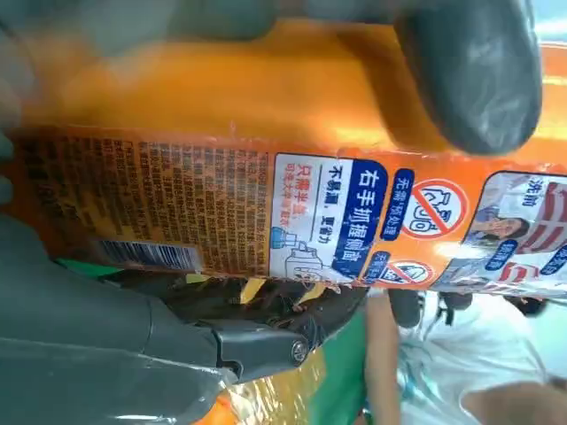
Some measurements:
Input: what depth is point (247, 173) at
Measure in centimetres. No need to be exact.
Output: 9 cm
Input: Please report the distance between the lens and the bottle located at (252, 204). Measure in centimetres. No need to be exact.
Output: 10 cm
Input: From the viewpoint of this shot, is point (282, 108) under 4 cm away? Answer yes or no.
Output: No
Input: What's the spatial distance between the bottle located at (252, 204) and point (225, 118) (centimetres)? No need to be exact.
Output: 2 cm
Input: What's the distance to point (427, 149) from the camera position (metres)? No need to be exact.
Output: 0.09 m
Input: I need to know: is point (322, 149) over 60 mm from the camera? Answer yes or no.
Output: Yes
